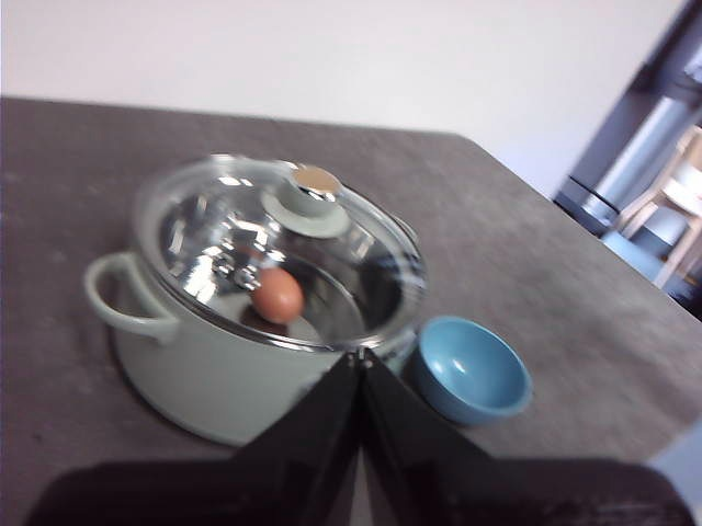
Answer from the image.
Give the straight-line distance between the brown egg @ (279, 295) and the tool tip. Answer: approximately 31.2 cm
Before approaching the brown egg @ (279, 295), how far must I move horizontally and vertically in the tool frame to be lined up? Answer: left by 7.0 cm / down by 10.7 cm
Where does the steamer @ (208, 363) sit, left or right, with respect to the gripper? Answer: left
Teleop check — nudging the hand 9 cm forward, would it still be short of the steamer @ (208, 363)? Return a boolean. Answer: true
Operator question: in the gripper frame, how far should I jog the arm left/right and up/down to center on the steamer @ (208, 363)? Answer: left by 9.8 cm / down by 10.3 cm
